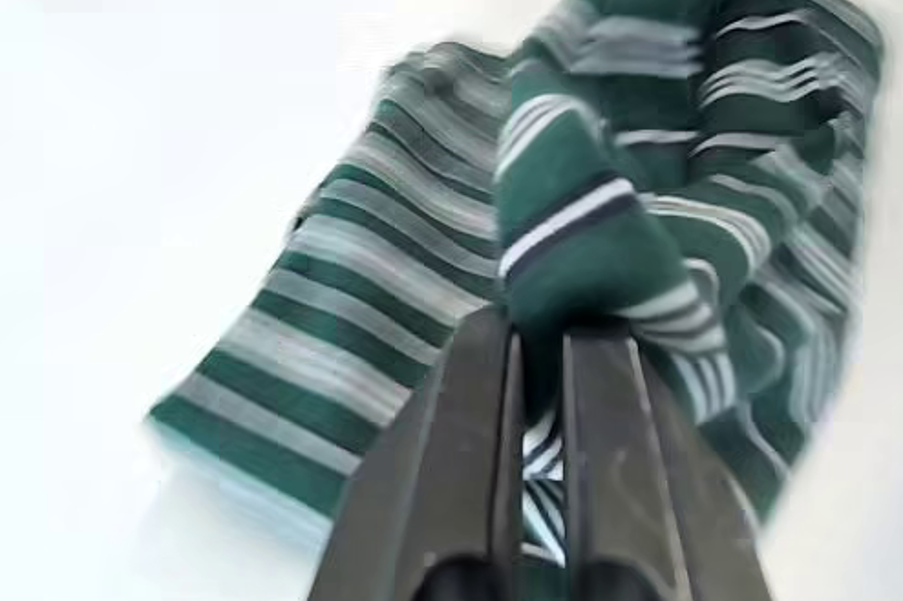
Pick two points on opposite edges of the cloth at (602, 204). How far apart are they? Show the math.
Physical size ≈ 20.1 cm
Opposite edges: (399, 63), (840, 370)
Apparent size = sqrt((840 - 399)^2 + (370 - 63)^2) = 537 px
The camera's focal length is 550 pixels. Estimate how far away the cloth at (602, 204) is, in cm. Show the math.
Depth = focal length * physical size / apparent size = 550 * 20.1 / 537 = 20.6 cm
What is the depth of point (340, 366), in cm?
14.8
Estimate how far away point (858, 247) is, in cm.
18.1
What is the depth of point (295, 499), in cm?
13.4
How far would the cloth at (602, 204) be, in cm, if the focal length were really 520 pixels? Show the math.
Depth = focal length * physical size / apparent size = 520 * 20.1 / 537 = 19.5 cm
